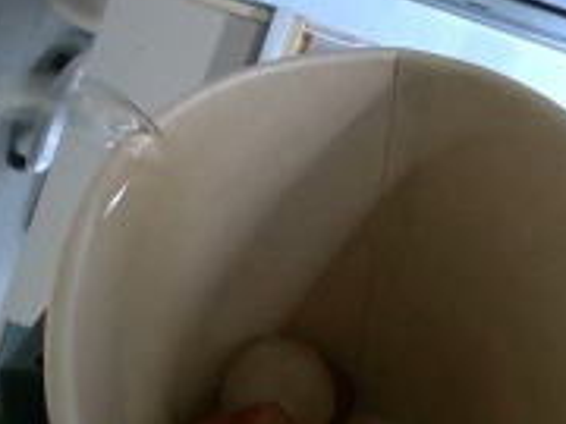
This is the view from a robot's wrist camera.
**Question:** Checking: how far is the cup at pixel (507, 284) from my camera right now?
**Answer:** Close to 107mm.

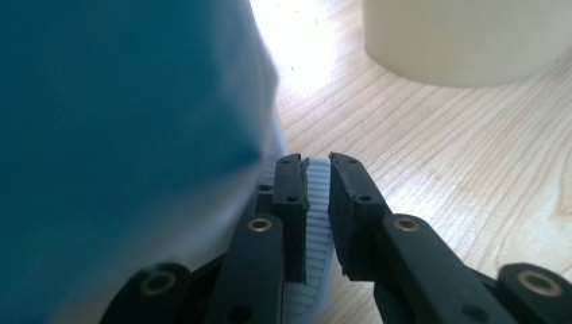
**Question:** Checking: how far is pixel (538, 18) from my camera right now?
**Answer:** Close to 147mm.

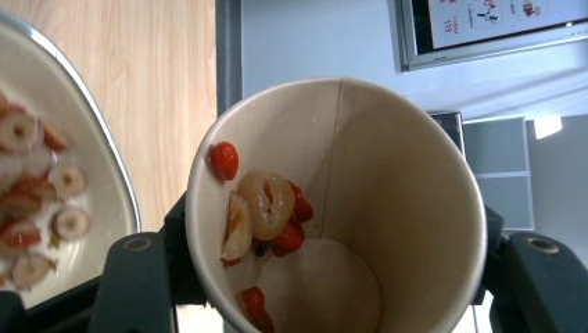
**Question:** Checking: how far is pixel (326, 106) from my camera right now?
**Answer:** Close to 108mm.

